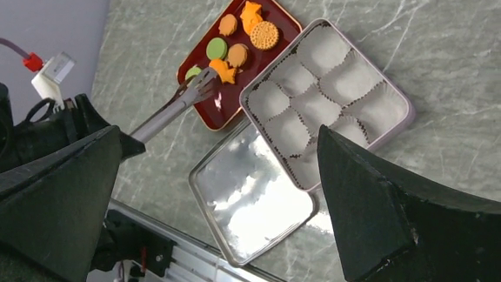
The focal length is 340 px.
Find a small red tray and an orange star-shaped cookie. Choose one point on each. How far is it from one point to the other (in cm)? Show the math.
Small red tray: pixel (216, 112), depth ≈ 62.7 cm
Orange star-shaped cookie: pixel (223, 70), depth ≈ 61.6 cm
Gap across the image ≈ 7.7 cm
Depth gap = 62.7 − 61.6 = 1.1 cm
Total distance = √(gap across the image² + depth gap²) = √(7.7² + 1.1²) = 7.8 cm
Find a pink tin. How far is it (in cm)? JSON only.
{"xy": [405, 112], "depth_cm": 43.6}
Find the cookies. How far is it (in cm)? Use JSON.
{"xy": [264, 36], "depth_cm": 57.1}
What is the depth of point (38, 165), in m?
0.10
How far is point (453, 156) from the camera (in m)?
0.41
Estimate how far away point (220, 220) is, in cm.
58.7
